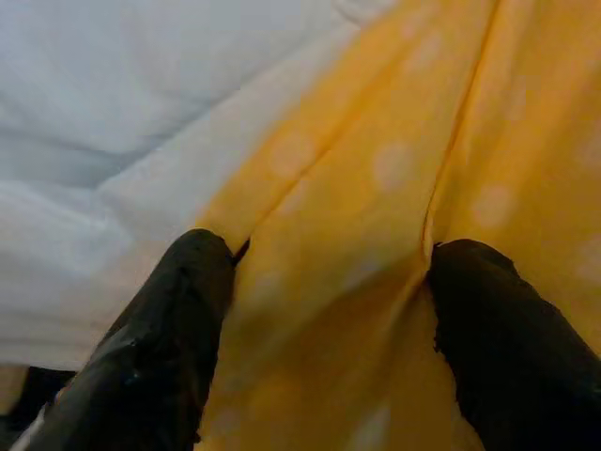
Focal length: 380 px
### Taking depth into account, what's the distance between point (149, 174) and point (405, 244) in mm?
72

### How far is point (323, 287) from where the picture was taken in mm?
93

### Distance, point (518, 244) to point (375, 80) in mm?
54

